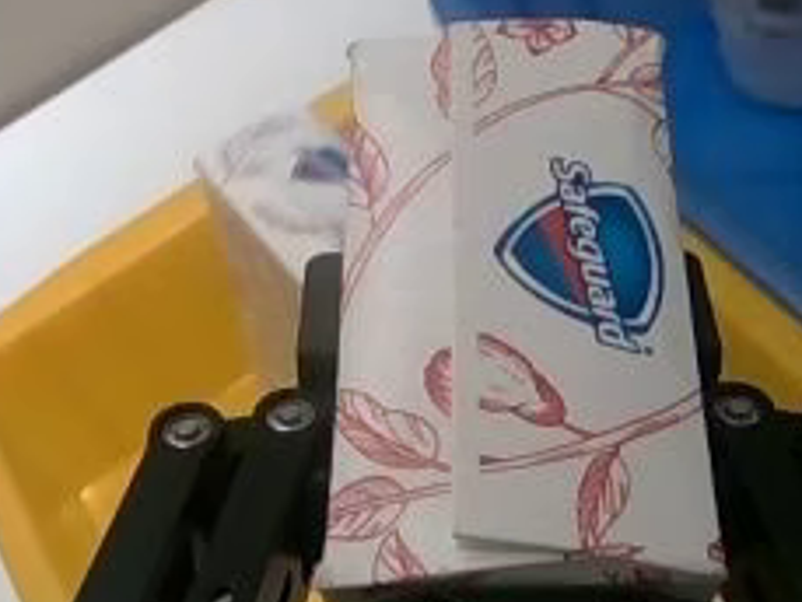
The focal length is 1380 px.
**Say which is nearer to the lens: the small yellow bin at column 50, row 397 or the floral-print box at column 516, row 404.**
the floral-print box

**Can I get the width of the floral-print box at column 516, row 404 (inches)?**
1.4 inches

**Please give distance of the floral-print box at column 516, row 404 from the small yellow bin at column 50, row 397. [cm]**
27.1 centimeters

